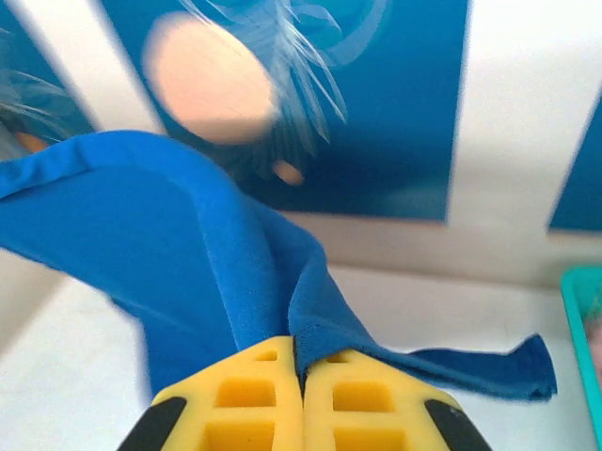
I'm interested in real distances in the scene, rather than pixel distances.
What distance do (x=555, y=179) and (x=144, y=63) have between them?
20.97 inches

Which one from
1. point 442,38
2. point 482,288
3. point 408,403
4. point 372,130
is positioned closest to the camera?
point 408,403

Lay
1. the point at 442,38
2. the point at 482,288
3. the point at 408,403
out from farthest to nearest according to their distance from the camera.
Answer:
the point at 482,288 > the point at 442,38 > the point at 408,403

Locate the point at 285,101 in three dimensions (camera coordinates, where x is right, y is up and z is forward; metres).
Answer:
(-0.017, 0.155, 0.463)

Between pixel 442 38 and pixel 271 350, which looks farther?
pixel 442 38

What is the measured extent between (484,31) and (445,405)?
385 mm

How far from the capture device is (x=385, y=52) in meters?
0.384

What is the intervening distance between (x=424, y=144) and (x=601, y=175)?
197mm

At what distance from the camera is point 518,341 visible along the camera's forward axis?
0.533 metres

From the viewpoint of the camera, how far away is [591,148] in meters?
0.396

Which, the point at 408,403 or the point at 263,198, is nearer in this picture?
the point at 408,403

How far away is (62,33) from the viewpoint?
483 mm

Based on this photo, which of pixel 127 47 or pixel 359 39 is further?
pixel 127 47

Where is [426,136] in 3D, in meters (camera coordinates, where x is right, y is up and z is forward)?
(0.153, 0.107, 0.442)

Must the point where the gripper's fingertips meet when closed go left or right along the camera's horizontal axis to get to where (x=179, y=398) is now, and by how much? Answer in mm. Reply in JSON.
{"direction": "left", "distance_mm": 22}

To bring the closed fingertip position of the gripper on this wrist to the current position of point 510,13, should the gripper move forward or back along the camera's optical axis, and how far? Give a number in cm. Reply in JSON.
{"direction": "forward", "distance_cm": 23.6}

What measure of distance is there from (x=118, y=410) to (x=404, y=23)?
2.178 feet

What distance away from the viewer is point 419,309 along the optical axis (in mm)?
596

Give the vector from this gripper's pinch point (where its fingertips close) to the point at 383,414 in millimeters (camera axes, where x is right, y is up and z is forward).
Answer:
(12, 3, -34)

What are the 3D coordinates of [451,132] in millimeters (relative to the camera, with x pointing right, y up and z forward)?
(177, 109, 428)

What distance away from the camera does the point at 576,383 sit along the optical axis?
479 millimetres

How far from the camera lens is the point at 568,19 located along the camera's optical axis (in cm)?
32.1

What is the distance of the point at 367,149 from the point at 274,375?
438 mm

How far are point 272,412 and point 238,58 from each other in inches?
17.61

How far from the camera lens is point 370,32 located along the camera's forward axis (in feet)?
1.230

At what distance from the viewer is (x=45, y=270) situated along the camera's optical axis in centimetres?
82.2

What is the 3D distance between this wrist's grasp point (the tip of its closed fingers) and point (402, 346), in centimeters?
51.3
